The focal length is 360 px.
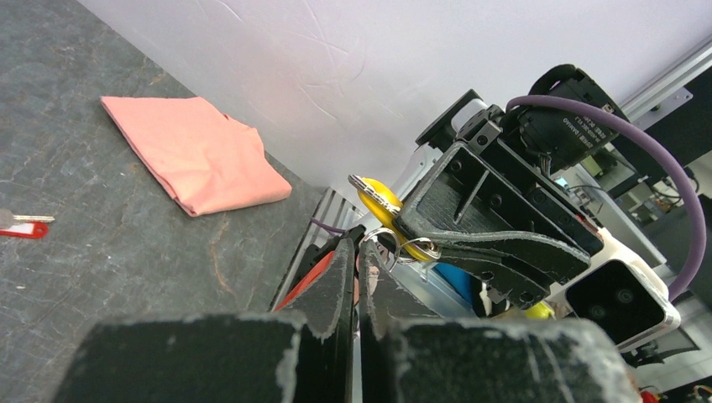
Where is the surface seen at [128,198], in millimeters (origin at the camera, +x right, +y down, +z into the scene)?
(-304, -5, 469)

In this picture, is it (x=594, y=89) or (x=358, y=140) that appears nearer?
(x=594, y=89)

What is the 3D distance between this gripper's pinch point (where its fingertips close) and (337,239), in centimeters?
36.3

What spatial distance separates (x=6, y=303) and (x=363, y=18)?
619mm

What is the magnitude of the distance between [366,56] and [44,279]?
1.880 feet

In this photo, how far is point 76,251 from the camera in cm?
38.7

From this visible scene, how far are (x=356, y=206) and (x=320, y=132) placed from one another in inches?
7.68

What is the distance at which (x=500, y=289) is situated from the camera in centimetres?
21.3

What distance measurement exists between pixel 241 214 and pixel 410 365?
59.1cm

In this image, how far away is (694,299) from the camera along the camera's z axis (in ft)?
10.74

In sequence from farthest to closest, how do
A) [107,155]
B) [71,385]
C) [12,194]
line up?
[107,155], [12,194], [71,385]

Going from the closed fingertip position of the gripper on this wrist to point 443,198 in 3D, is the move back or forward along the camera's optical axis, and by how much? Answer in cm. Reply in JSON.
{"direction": "forward", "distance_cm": 3.3}

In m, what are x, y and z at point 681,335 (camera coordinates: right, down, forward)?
(2.765, 1.150, 3.109)

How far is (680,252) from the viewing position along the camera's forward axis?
137.15 inches

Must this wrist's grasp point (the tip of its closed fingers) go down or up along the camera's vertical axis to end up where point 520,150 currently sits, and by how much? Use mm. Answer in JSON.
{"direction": "up", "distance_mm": 57}

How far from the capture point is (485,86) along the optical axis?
2.223 ft

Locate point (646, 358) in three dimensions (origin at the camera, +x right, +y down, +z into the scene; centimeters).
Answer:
(250.0, 137.5, 315.7)

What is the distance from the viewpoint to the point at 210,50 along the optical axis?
0.70 meters

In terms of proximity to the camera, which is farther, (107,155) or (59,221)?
(107,155)

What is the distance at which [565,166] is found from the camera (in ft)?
0.86

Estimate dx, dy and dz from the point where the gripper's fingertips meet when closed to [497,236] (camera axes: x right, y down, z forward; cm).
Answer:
(6.8, -0.2, 2.7)

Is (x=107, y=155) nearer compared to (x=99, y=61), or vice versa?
(x=107, y=155)

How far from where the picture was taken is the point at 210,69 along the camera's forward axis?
723mm

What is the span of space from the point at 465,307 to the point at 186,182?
68.1 cm

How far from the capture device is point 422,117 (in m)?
0.72

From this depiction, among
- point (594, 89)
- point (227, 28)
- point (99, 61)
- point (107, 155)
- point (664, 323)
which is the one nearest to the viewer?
point (664, 323)

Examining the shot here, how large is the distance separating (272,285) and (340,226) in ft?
0.81
